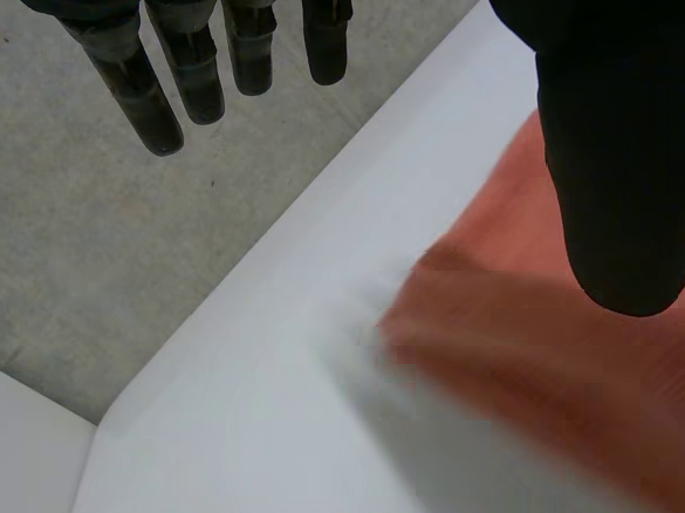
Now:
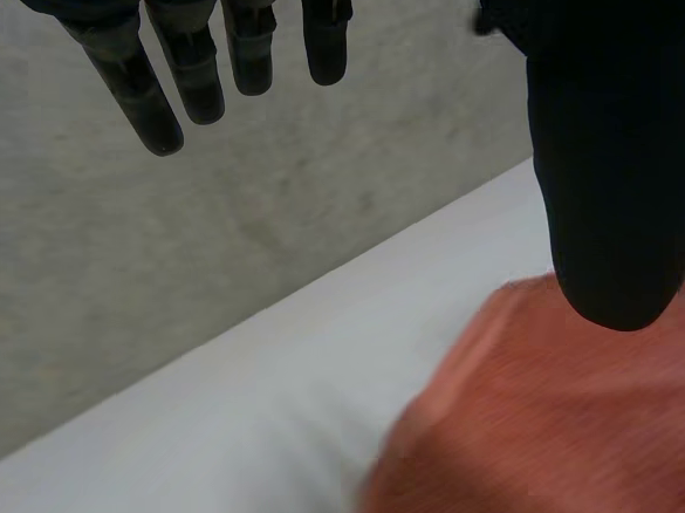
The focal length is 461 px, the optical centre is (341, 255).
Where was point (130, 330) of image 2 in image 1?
[245, 186]
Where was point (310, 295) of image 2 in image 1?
[398, 101]
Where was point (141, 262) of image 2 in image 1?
[231, 119]
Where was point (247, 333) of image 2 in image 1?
[351, 153]
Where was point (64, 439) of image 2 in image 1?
[230, 286]
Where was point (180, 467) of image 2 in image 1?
[346, 251]
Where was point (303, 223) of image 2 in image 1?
[367, 34]
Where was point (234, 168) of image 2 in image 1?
out of view
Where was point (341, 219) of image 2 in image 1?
[403, 19]
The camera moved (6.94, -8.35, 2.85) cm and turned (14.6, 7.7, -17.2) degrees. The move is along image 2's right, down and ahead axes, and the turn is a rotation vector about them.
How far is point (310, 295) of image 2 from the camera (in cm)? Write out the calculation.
Same point in image 1: (398, 101)
Lens distortion: small
Without the rotation = (398, 101) rotated by (-14.6, -7.7, 17.2) degrees = (359, 236)
Parallax in y = 236 − 295 = -59 px
Pixels from centre = 236 − 255 = -19 px
Depth = (focal length × move down − pixels from centre × move ahead) ÷ parallax = (461 × (-8.35) − (-19) × 2.85) ÷ (-59) = (-3849.35 − (-54.15)) ÷ (-59) = -3795.2 ÷ (-59) = 64.3 cm
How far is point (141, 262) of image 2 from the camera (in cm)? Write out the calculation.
Same point in image 1: (231, 119)
Lens distortion: small
Without the rotation = (231, 119) rotated by (-14.6, -7.7, 17.2) degrees = (199, 201)
Parallax in y = 201 − 262 = -61 px
Pixels from centre = 201 − 255 = -54 px
Depth = (focal length × move down − pixels from centre × move ahead) ÷ parallax = (461 × (-8.35) − (-54) × 2.85) ÷ (-61) = (-3849.35 − (-153.9)) ÷ (-61) = -3695.45 ÷ (-61) = 60.6 cm
